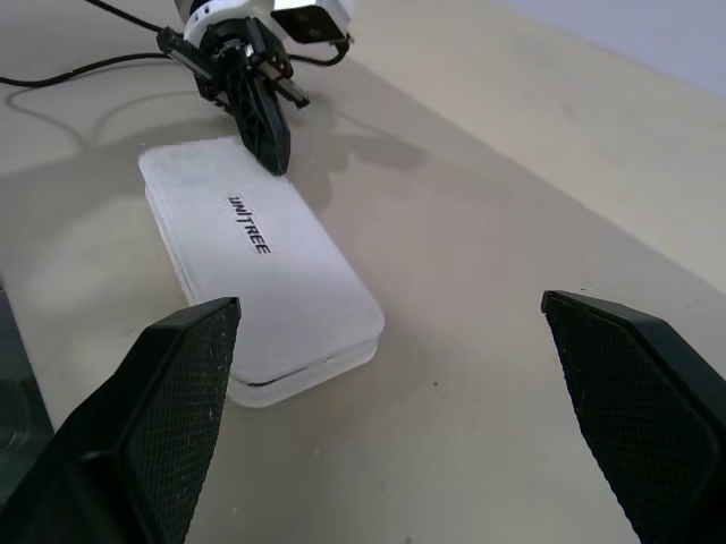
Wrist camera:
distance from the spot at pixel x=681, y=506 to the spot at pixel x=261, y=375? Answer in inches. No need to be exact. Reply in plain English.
The straight-line distance between the spot at pixel x=681, y=506 and the spot at pixel x=261, y=375 is 6 inches.

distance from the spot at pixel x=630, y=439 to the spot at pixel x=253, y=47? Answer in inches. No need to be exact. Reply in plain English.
The straight-line distance between the spot at pixel x=630, y=439 and the spot at pixel x=253, y=47 is 12 inches.

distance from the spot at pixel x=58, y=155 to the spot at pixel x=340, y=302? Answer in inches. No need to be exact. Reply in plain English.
The straight-line distance between the spot at pixel x=58, y=155 and the spot at pixel x=340, y=302 is 10 inches.

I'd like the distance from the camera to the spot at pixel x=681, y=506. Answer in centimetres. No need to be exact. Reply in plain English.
The distance from the camera to the spot at pixel x=681, y=506 is 6 centimetres.

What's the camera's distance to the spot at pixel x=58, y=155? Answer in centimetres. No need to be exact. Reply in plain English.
The range from the camera to the spot at pixel x=58, y=155 is 32 centimetres.

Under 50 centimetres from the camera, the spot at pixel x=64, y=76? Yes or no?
Yes.

